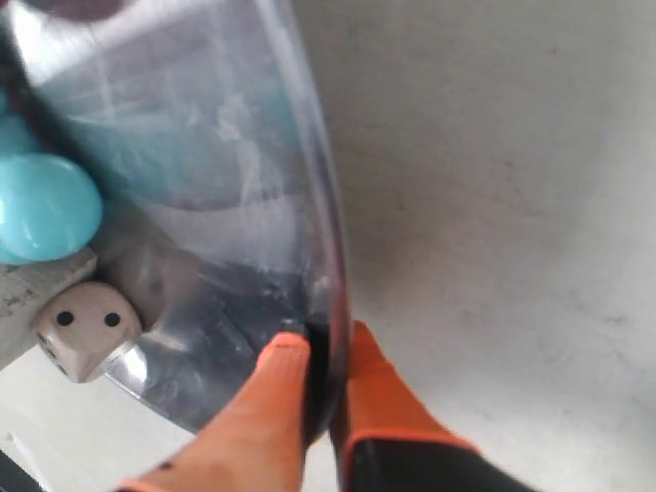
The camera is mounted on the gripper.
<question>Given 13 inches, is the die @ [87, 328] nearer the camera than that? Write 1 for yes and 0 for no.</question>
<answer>1</answer>
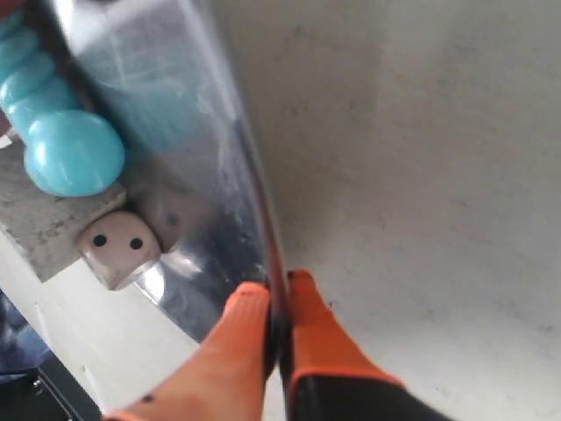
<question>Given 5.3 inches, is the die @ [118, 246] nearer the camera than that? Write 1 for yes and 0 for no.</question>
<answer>0</answer>
